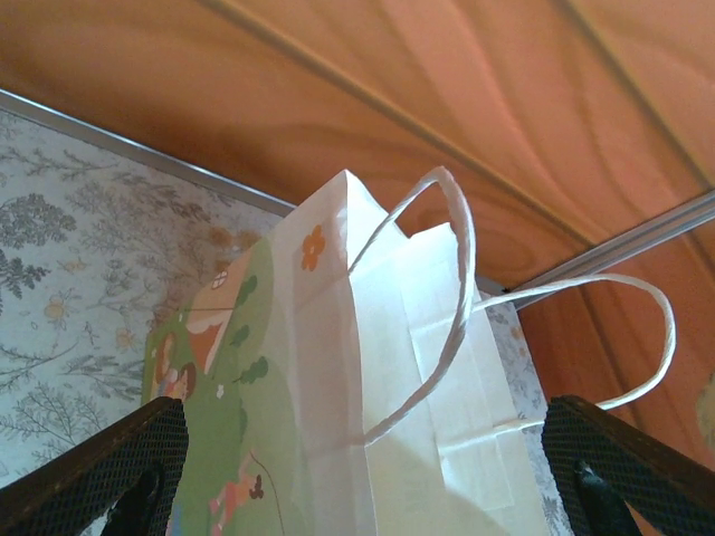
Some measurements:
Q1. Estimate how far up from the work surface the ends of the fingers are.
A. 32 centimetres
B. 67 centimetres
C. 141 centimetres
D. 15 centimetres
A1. A.

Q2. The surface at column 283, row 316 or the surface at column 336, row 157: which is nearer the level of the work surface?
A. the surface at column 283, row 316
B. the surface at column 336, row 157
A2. B.

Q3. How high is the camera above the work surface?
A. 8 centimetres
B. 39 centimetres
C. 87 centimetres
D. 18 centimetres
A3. B.

